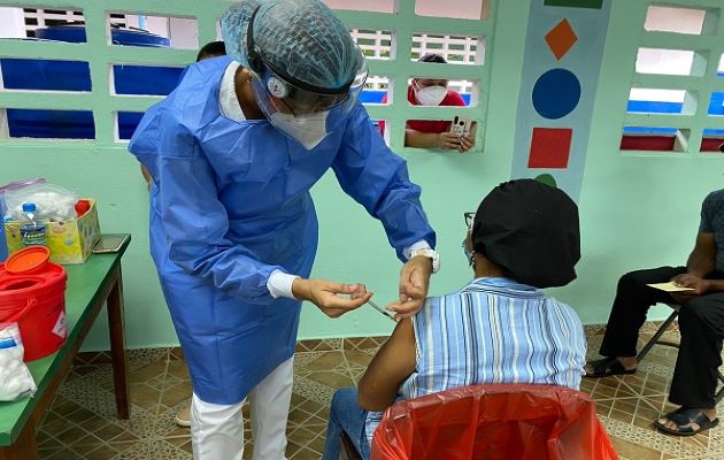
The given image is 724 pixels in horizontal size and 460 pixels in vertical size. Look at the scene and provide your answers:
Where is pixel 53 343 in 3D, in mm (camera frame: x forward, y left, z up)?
(1166, 639, -234)

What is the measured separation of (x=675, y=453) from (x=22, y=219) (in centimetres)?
229

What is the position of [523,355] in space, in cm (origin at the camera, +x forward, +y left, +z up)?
(107, -31, -24)

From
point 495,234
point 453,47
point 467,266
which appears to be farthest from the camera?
point 453,47

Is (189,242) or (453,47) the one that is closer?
(189,242)

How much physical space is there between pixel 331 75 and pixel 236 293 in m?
0.49

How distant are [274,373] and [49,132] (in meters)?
1.30

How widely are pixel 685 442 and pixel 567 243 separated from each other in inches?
59.9

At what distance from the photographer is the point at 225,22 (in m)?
1.06

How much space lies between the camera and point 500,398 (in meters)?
1.00

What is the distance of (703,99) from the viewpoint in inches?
100

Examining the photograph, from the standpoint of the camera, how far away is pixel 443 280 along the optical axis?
2.58 m

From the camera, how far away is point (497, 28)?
221cm

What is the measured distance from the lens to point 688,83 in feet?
8.21

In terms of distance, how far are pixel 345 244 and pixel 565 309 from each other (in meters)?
1.33

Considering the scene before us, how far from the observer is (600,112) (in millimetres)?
2443

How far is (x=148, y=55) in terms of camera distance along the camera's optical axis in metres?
1.98

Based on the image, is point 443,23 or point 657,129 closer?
point 443,23

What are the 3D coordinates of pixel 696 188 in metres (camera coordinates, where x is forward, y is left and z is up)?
(2.70, -1.60, 0.20)

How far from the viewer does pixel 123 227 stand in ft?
7.13

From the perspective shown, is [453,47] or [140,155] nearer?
[140,155]

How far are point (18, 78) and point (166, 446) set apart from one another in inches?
54.9

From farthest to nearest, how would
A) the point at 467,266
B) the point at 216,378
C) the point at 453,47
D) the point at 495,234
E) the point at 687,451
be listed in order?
the point at 453,47, the point at 467,266, the point at 687,451, the point at 216,378, the point at 495,234
